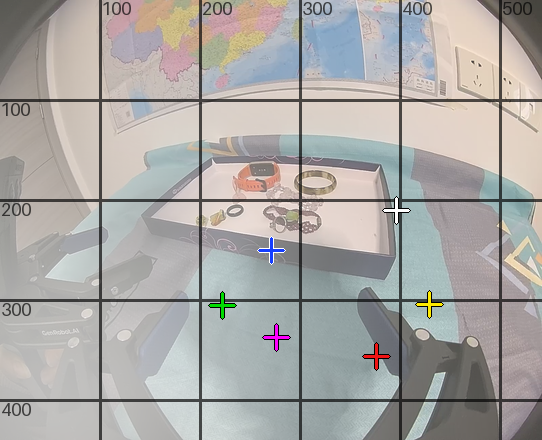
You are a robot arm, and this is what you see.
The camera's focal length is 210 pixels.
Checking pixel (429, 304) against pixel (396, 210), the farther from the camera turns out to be pixel (396, 210).
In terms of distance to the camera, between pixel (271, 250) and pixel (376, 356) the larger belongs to pixel (271, 250).
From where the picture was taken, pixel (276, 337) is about 0.142 metres away.
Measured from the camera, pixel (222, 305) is 0.168 metres away.
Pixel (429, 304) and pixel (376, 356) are 0.070 metres apart.
